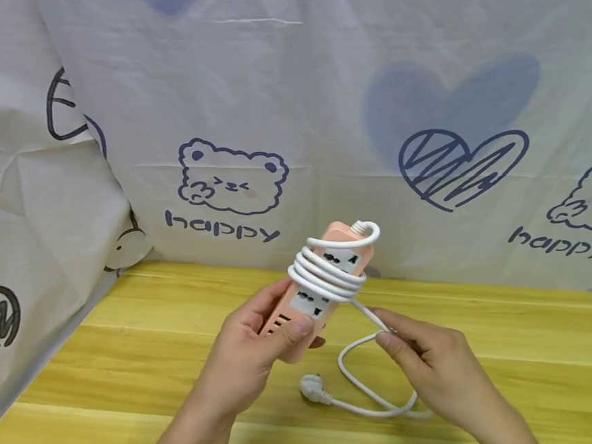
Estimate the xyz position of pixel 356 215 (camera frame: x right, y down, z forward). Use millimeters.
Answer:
(105, -12, 593)

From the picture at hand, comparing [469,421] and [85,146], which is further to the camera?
[85,146]

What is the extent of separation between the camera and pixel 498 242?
60.4cm

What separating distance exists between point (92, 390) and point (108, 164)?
0.374 m

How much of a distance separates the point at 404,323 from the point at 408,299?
339 millimetres

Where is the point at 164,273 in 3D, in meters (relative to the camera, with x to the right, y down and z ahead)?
(-0.268, 0.118, 0.746)

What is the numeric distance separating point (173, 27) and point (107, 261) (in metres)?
0.480

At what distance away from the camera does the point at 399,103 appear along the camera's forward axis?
436 millimetres

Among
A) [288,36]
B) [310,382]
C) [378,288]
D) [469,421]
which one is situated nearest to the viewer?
[469,421]

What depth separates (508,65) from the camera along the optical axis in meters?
0.386

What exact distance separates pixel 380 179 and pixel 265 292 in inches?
11.27

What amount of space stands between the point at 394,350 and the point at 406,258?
1.136 ft

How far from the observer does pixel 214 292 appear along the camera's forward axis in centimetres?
69.5

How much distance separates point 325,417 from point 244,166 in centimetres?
41.9

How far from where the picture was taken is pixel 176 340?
2.016 ft

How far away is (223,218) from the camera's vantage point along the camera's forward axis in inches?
25.16

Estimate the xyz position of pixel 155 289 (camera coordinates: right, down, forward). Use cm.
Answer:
(-27.1, 14.6, 70.7)

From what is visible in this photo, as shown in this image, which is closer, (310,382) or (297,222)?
(310,382)

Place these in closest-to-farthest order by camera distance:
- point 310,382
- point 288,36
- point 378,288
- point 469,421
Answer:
point 469,421 → point 288,36 → point 310,382 → point 378,288

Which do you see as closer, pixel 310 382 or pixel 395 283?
pixel 310 382

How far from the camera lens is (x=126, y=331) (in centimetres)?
63.7

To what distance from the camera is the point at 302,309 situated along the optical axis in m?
0.335

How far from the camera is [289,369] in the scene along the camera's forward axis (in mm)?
581
